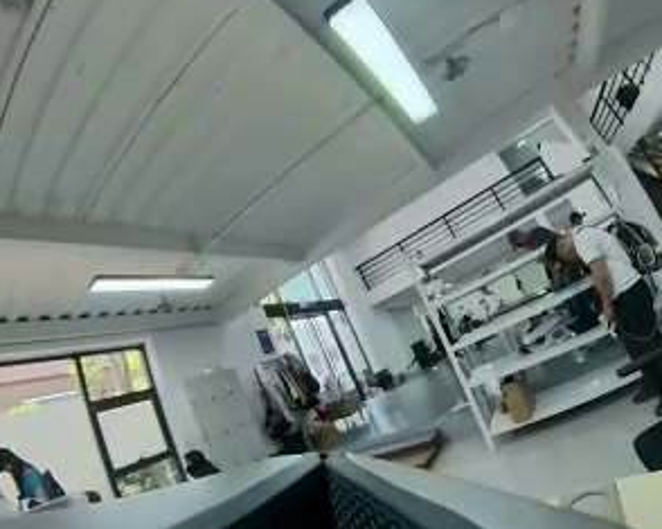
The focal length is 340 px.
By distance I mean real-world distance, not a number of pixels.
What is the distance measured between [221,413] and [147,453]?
1.053m

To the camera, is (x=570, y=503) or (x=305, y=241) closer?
(x=570, y=503)

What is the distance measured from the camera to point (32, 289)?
8.057ft

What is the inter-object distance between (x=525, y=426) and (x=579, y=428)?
625 millimetres

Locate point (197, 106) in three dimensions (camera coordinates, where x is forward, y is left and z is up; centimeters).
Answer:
(178.5, 76.5, 91.7)

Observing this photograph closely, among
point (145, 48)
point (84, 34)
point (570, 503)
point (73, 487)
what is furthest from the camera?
point (73, 487)

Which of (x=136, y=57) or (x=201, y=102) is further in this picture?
(x=201, y=102)

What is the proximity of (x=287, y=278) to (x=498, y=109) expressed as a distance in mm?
3194

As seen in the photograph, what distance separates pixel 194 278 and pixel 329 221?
1.726 m

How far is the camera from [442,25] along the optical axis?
1.901 m

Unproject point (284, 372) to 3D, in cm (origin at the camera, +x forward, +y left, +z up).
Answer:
(511.2, 72.7, -170.4)

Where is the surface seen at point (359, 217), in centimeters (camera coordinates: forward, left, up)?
(396.9, -33.3, 56.2)

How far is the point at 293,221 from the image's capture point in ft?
11.945

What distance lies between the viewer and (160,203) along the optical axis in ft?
7.848

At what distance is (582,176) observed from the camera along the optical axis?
8.474 feet

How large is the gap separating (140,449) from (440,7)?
5033 millimetres

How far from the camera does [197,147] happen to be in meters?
2.072

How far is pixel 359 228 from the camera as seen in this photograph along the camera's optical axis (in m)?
3.991

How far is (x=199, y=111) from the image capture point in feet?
5.971

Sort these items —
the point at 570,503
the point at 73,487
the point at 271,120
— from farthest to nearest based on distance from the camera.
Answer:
the point at 73,487 > the point at 271,120 > the point at 570,503

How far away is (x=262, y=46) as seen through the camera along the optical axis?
1607 millimetres

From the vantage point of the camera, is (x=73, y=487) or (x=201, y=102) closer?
(x=201, y=102)

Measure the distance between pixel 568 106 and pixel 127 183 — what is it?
12.820 ft
